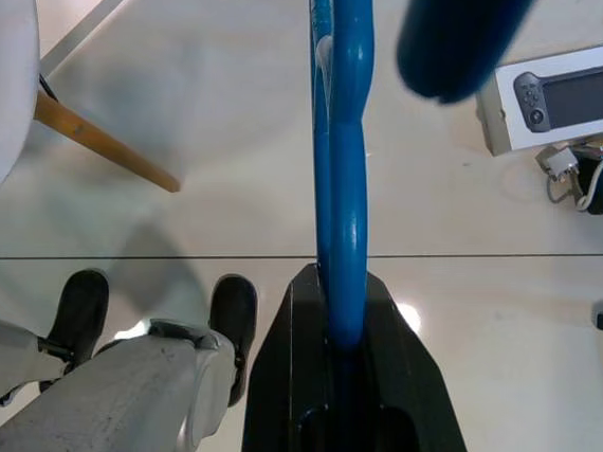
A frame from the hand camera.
> What is the Euclidean distance between pixel [546, 161] and pixel [376, 430] (cm)? Leave out the unit.
67.3
> what depth is pixel [457, 348] at
Answer in cm. Leave out the unit.
64.1
> Kindly provide the distance between pixel [147, 61] and pixel [132, 209]. Answer in cm. Leave out the unit.
22.4
> Which is further into the scene, pixel [376, 430] or pixel [546, 161]?
pixel [546, 161]
